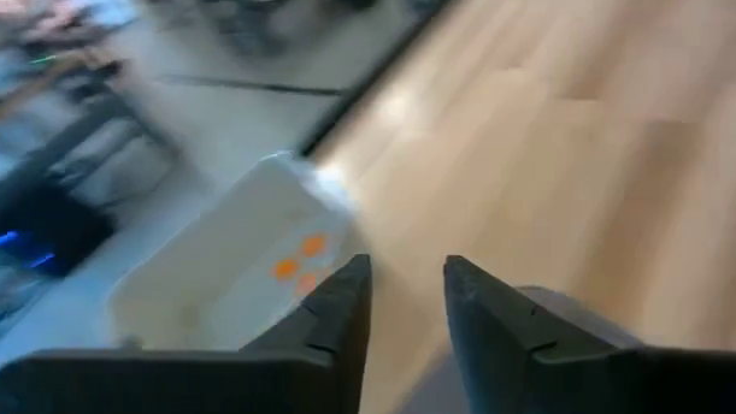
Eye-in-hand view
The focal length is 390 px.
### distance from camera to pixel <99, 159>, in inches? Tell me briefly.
Depth: 112.0 inches.

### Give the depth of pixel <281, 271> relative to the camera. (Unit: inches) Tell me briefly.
Roughly 14.6 inches from the viewpoint.

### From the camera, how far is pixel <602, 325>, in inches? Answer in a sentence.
It's roughly 9.0 inches from the lens.

